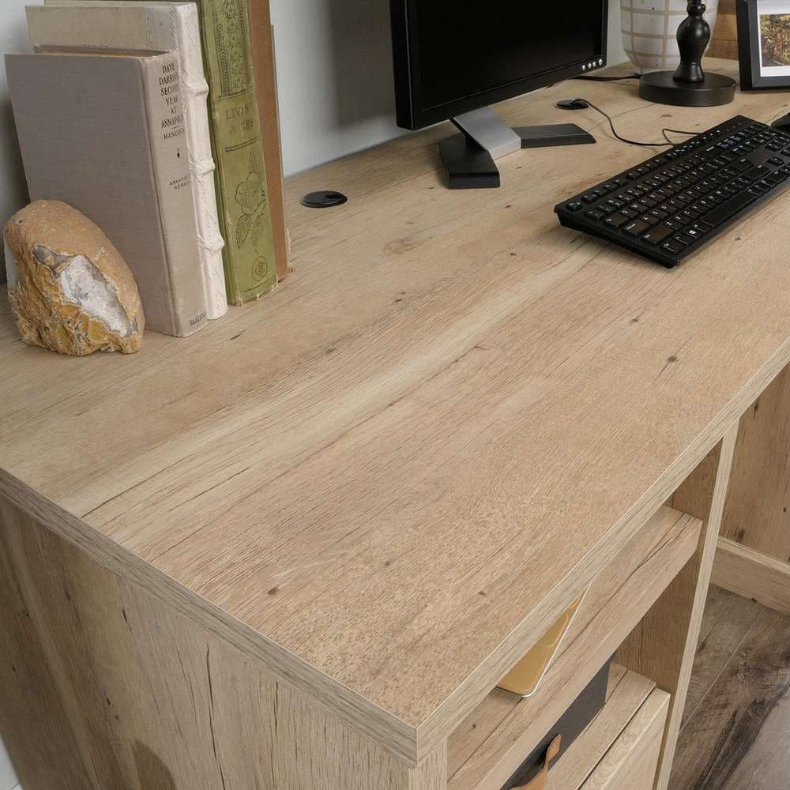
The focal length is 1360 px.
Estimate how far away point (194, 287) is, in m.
1.550
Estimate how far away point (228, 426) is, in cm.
140.8
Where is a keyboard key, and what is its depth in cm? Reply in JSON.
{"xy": [729, 208], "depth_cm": 177.0}
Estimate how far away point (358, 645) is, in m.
1.199
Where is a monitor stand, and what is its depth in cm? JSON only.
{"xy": [496, 145], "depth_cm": 204.8}
